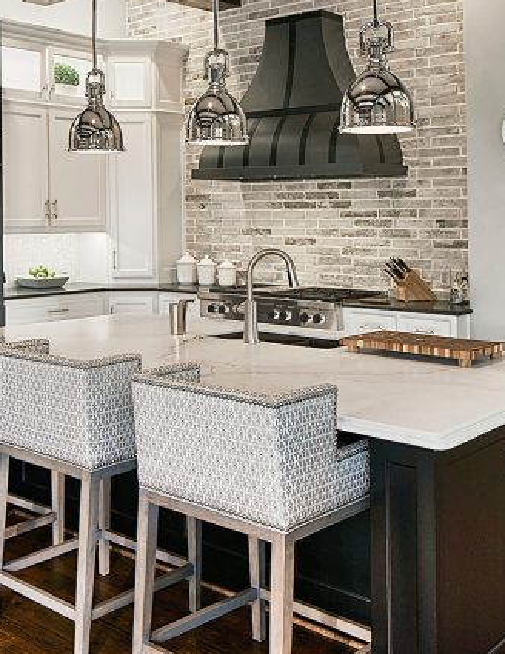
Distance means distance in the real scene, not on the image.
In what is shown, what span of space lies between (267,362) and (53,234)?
3895 millimetres

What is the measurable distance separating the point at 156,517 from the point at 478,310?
289 centimetres

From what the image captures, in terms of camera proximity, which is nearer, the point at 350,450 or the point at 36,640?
the point at 350,450

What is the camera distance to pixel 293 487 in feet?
7.56

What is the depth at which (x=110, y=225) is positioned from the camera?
684 centimetres

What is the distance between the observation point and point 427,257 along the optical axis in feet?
18.7

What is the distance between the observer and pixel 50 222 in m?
6.43

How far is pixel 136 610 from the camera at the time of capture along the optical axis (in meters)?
2.64

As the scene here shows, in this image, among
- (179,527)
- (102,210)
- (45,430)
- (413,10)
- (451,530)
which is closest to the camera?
(451,530)

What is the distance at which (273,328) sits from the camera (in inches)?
224

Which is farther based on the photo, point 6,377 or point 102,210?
point 102,210

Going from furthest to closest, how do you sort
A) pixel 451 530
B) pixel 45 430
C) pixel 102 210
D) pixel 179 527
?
1. pixel 102 210
2. pixel 179 527
3. pixel 45 430
4. pixel 451 530

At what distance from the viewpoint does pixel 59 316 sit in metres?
6.40

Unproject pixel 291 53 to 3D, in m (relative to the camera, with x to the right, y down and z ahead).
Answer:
(0.27, -1.84, 5.81)

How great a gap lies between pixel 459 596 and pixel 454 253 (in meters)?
3.38

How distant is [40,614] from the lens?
325 cm

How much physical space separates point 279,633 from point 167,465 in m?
0.53

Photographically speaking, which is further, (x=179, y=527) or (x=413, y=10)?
(x=413, y=10)

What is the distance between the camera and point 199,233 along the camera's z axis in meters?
7.04

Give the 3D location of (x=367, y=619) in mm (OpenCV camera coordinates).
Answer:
(357, 914, 2940)

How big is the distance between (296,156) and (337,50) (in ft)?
2.58

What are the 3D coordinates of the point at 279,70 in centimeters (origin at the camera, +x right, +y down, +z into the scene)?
(19, -174, 588)

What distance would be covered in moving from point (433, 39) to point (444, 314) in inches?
71.4
